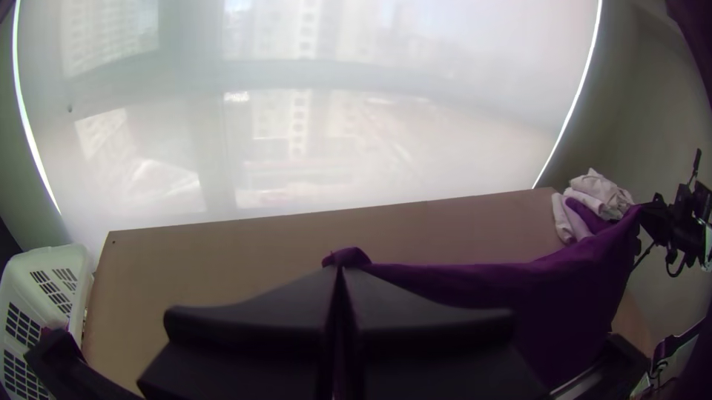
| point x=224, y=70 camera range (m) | 0.43 |
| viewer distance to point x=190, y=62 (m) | 0.40 |
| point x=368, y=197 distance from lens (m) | 0.77 |
